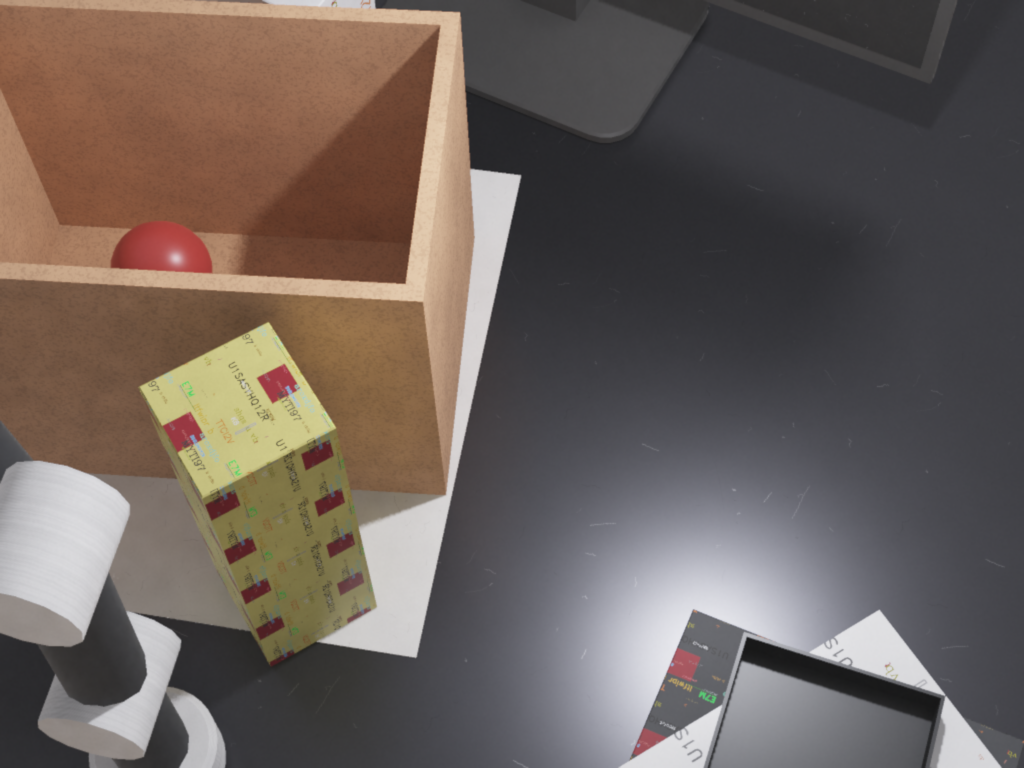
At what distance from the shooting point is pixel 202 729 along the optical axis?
90.7 cm

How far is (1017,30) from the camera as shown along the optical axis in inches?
47.54

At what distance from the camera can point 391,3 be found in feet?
4.003

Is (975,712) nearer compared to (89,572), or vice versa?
(89,572)

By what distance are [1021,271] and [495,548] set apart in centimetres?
41.0

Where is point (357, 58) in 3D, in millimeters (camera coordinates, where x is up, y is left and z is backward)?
(192, 91, -956)

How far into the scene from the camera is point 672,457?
102.9cm

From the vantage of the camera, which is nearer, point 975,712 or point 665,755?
point 665,755

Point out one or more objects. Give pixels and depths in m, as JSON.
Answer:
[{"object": "box", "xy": [265, 489], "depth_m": 0.796}]

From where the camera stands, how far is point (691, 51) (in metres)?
1.203

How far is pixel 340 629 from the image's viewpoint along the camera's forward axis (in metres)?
0.973

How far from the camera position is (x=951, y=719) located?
880 millimetres

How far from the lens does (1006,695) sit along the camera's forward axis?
944 millimetres

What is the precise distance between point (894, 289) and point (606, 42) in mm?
287

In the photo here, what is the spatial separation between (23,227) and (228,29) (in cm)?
21.9

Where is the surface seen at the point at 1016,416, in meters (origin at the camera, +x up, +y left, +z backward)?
(-0.021, -0.324, -1.039)

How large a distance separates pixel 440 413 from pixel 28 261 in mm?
319

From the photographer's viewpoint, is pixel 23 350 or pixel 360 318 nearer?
pixel 360 318
